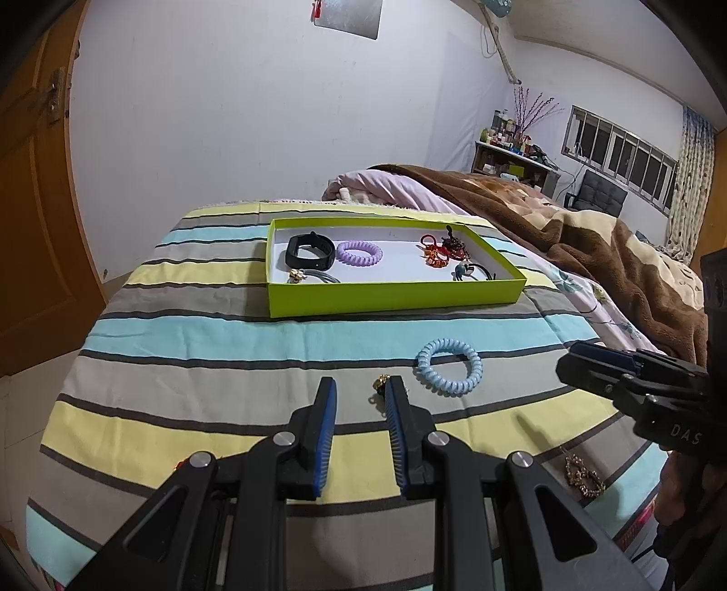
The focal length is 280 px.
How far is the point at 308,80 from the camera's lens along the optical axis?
952 mm

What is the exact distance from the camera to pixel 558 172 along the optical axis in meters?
1.76

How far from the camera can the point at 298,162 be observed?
1215mm

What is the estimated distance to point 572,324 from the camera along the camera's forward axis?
0.28m

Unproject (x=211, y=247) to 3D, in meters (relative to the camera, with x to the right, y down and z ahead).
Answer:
(-0.188, -0.083, 0.313)

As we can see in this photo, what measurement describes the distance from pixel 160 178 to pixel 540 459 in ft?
4.42

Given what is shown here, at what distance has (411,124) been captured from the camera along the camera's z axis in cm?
146.8

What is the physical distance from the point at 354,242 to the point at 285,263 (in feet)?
0.31

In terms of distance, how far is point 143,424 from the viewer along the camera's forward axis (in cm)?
13.2

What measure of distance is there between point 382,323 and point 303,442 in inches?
6.78

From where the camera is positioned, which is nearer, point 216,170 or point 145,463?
point 145,463

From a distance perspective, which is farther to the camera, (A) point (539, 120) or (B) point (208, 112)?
(A) point (539, 120)

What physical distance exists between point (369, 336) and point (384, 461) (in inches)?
4.13

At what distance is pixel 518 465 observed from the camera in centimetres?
6.1

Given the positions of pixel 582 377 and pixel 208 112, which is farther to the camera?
pixel 208 112

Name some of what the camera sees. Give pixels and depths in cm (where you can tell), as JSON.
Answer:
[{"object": "green tray", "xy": [395, 298], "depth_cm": 24.3}, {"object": "brown blanket", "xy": [591, 237], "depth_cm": 53.3}, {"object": "gold hair clip", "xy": [582, 475]}, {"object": "small gold charm", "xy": [380, 387]}, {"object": "purple coil tie", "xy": [359, 251]}, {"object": "black band", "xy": [309, 250]}]

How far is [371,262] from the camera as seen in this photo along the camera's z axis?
12.07 inches

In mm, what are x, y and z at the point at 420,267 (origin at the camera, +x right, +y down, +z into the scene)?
(73, -53, 323)
